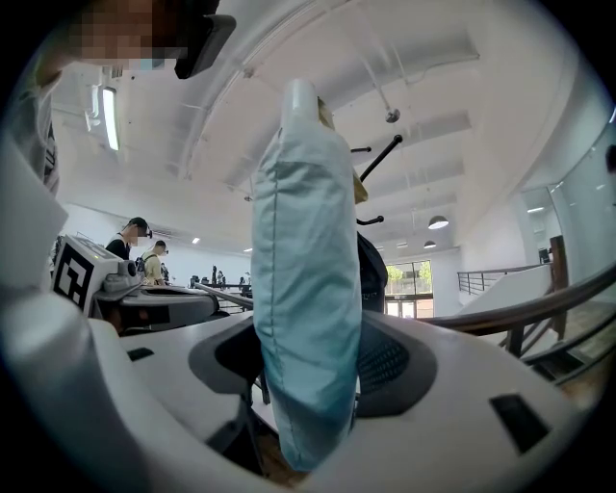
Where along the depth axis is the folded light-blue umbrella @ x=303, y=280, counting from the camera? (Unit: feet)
About 0.2 ft

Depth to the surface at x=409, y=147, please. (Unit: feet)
About 7.9 ft

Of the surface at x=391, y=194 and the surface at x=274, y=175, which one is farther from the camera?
The surface at x=391, y=194

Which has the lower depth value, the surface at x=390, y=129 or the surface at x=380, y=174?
The surface at x=390, y=129

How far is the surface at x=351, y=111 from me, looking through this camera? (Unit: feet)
About 6.2 ft

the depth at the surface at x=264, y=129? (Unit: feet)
About 7.2 ft

